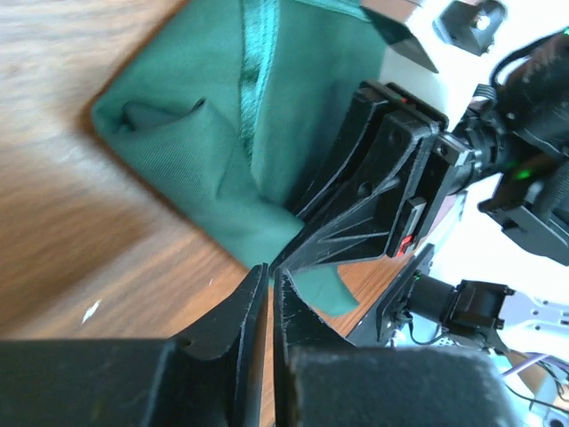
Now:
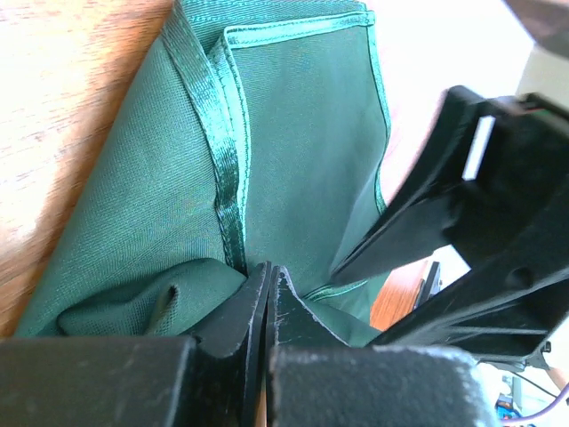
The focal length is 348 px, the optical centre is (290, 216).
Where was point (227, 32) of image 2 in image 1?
out of view
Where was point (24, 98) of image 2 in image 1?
out of view
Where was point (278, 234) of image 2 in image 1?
[273, 144]
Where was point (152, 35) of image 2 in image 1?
out of view
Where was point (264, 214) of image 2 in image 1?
[264, 123]
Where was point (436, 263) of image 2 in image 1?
[430, 246]
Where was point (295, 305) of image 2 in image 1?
on the gripper
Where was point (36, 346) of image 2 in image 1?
on the gripper
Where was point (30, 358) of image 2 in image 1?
on the gripper
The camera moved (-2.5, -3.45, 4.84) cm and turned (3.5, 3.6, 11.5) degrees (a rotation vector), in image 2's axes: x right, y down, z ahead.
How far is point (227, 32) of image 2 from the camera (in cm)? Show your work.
Same point in image 1: out of view, so can't triangulate
Depth by eye ≈ 11.4 cm
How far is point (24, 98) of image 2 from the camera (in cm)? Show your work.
Same point in image 1: out of view, so can't triangulate
Depth by eye ≈ 7.5 cm
